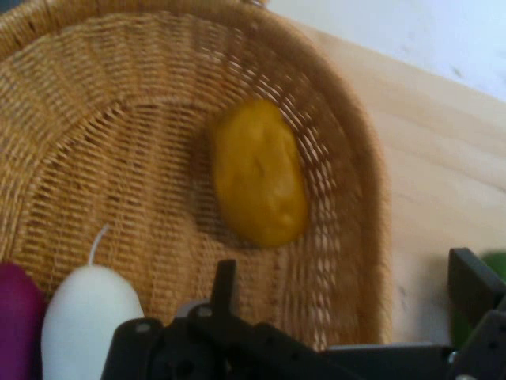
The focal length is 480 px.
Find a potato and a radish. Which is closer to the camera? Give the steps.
Potato: at (260, 169), depth ≈ 27.6 cm
Radish: at (88, 317), depth ≈ 24.7 cm
Compare the depths: 24.7 < 27.6
Answer: radish
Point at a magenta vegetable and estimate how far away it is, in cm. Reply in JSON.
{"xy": [16, 317], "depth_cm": 24.8}
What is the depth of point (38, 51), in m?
0.30
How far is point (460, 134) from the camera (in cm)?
35.6
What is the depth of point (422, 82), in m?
0.36
